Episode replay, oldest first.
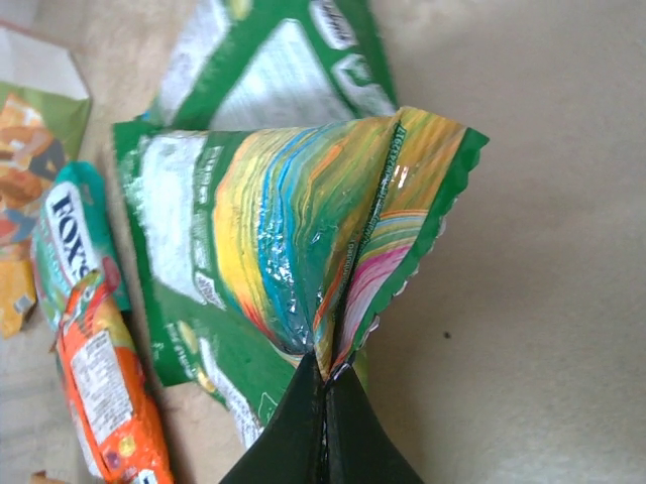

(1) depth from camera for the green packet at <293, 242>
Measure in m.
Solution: 0.090
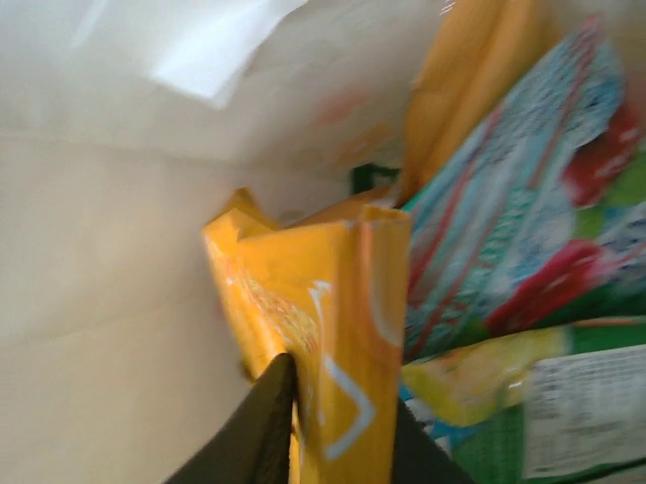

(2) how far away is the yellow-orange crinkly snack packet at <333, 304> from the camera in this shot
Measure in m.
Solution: 0.062
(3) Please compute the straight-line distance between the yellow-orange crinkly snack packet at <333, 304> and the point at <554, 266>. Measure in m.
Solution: 0.087
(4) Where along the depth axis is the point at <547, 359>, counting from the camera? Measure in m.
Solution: 0.109
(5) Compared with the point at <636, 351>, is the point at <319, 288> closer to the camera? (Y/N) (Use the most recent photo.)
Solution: Y
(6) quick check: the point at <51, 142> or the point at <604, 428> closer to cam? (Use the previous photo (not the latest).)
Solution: point at <604, 428>
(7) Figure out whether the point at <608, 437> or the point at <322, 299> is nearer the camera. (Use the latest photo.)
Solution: point at <322, 299>
